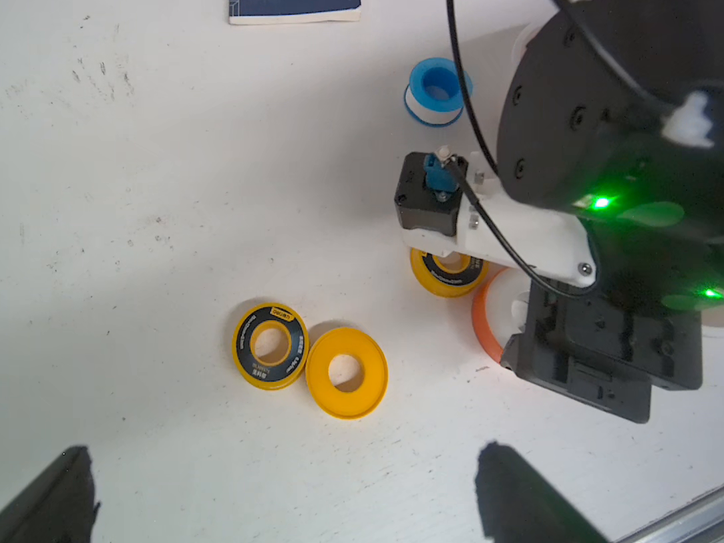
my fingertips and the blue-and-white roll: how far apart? Roughly 34.0 cm.
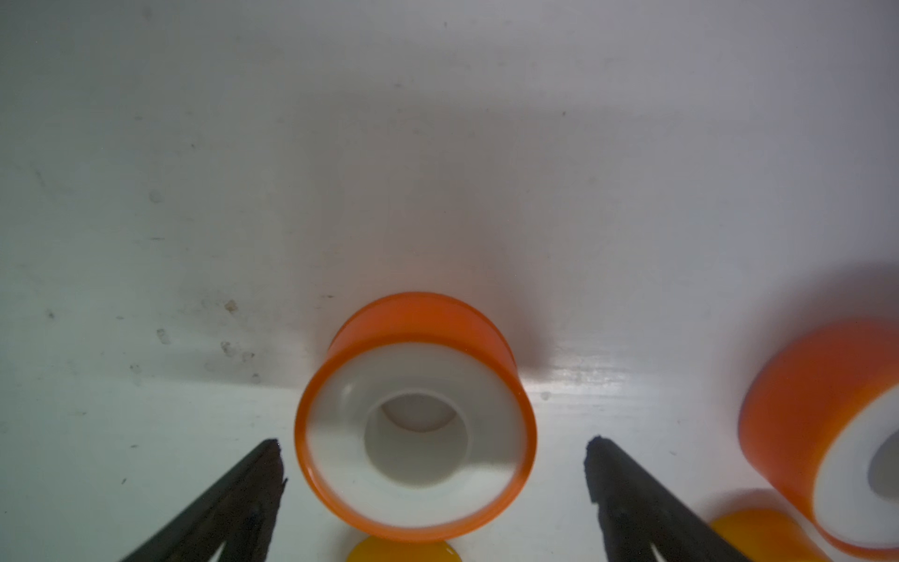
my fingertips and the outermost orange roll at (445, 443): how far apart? Roughly 0.7 cm.
